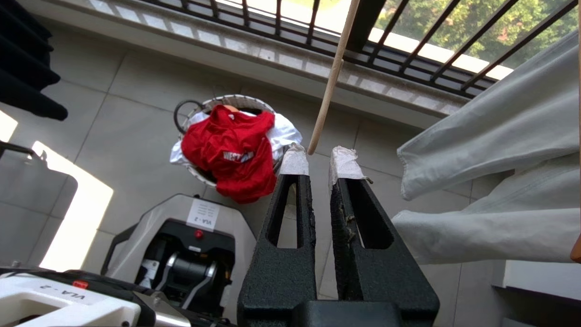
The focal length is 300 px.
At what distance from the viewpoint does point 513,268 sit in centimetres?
124.1

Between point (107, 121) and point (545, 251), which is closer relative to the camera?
point (545, 251)

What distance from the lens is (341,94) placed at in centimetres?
128.5

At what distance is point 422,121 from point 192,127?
3.078 ft

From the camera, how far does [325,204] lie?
137.1 cm

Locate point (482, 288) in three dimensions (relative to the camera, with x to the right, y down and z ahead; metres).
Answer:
(0.806, 0.526, 1.266)

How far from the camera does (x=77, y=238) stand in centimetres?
130.7

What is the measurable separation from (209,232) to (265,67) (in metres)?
0.685

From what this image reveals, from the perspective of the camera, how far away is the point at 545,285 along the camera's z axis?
1116 mm

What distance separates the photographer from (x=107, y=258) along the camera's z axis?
1.083 meters

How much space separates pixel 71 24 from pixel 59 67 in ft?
0.663

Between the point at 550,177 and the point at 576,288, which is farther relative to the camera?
the point at 576,288

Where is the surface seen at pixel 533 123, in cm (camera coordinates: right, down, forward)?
(42.8, -7.0, 53.2)

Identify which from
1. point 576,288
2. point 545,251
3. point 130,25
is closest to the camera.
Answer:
point 545,251

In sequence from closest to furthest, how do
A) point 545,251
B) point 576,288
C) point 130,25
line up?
point 545,251 < point 576,288 < point 130,25

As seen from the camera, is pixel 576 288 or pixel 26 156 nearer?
pixel 576 288

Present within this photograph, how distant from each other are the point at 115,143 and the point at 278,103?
0.759 m

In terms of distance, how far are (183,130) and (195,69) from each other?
49.9 cm

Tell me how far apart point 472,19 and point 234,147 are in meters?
0.818

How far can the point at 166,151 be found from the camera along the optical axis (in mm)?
1382

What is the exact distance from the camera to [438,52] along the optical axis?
1073mm

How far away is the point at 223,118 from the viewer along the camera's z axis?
105.4cm

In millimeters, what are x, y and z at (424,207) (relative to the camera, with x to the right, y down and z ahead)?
(605, 199, 1370)
